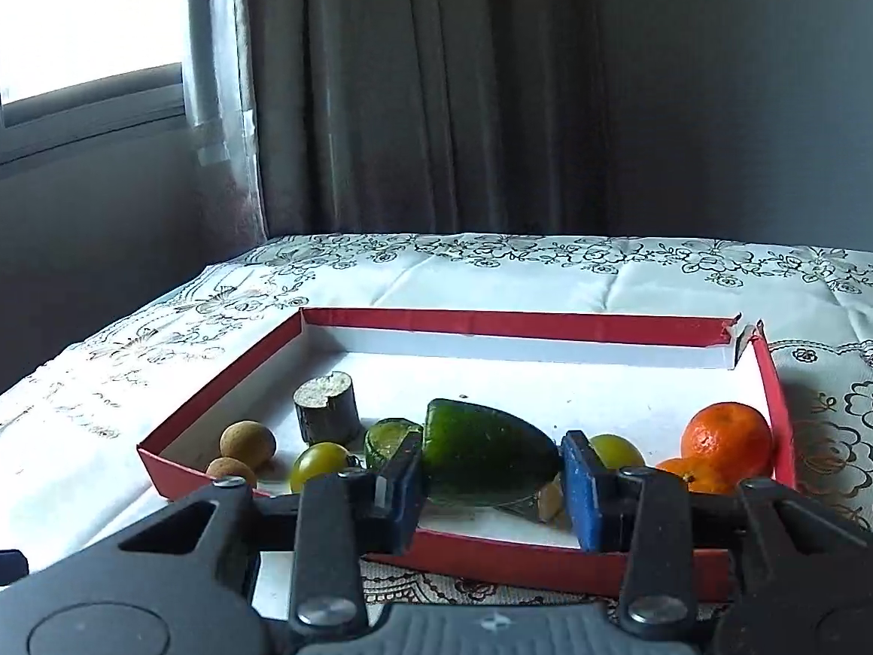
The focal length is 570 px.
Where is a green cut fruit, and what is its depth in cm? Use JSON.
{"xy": [484, 456], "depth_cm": 12.6}
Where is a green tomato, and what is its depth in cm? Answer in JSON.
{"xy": [325, 456], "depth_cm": 24.1}
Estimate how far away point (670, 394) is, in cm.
32.4
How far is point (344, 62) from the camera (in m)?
0.75
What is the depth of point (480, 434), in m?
0.13
